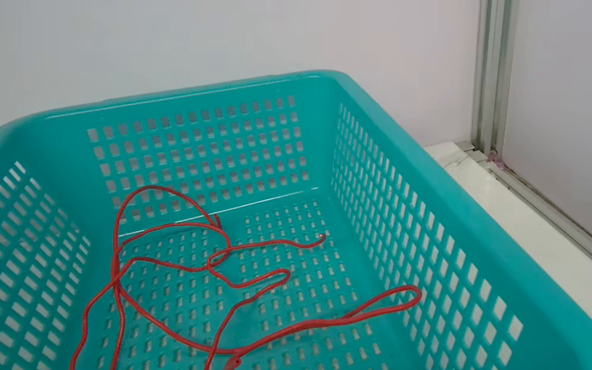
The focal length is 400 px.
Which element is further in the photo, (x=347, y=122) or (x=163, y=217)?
(x=163, y=217)

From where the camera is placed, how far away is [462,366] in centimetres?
18.3

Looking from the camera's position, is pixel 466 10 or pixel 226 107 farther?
pixel 466 10

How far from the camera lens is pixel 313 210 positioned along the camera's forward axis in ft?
1.25

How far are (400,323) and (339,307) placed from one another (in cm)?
4.8

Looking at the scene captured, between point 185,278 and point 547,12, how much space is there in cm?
39.8

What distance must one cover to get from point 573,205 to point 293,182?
0.29 meters

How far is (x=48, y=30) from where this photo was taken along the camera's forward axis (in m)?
0.37

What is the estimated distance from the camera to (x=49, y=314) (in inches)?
11.21

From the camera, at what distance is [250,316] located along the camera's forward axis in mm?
290

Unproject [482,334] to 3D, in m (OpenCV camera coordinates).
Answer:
(0.083, 0.063, 0.165)

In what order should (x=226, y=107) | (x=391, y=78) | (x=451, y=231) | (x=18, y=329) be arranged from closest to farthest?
(x=451, y=231) < (x=18, y=329) < (x=226, y=107) < (x=391, y=78)

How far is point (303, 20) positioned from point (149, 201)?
0.681ft

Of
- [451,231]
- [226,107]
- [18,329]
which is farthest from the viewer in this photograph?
[226,107]

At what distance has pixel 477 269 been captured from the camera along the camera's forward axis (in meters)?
0.17

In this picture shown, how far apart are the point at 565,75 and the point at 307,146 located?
262mm

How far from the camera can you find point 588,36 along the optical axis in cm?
31.3

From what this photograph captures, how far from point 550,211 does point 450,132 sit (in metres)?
0.16

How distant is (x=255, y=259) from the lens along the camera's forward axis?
338 mm

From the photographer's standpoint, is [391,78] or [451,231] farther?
[391,78]

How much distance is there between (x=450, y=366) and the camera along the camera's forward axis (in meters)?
0.19

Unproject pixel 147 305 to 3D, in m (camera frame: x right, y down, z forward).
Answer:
(-0.099, 0.079, 0.315)

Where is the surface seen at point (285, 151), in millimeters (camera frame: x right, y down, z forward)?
(-6, -29, 395)
